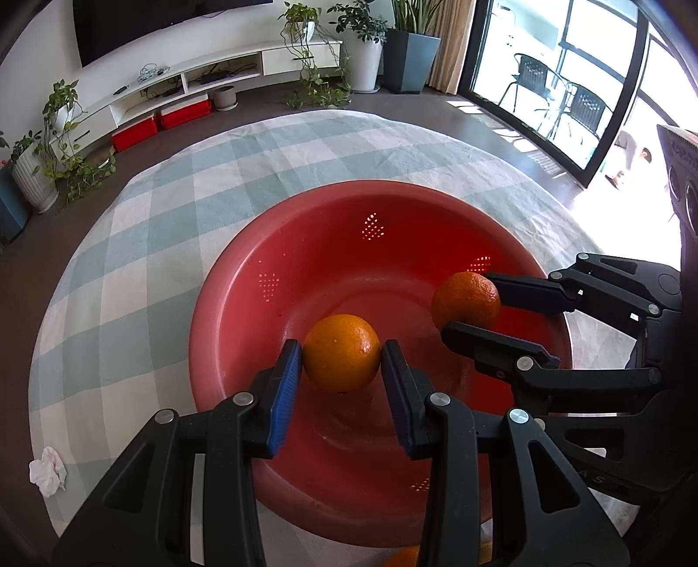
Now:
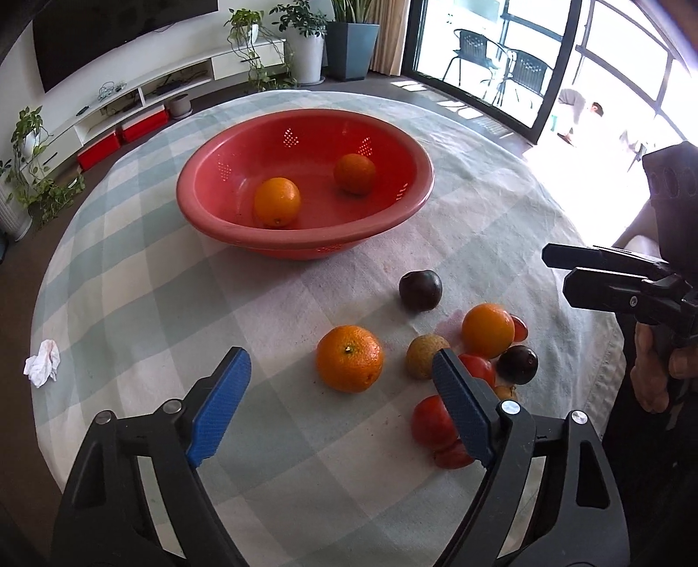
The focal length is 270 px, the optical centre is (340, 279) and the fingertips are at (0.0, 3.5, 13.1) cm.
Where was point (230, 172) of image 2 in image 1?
[277, 285]
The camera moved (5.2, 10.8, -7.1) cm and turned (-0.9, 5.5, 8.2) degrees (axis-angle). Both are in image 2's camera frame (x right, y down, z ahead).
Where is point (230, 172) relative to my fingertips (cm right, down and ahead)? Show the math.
Same point in image 1: (277, 285)
Lens distortion: too large to triangulate
Estimated depth ≈ 22.4 cm
Right of the camera ≈ -10.3 cm
Down from the camera ≈ -10.0 cm
Offset = (right, down, depth) - fingertips = (-10.3, -10.0, 22.4) - (0.0, 3.5, 13.1) = (-10.3, -13.5, 9.3) cm
Would the fingertips close on that exact spot? no
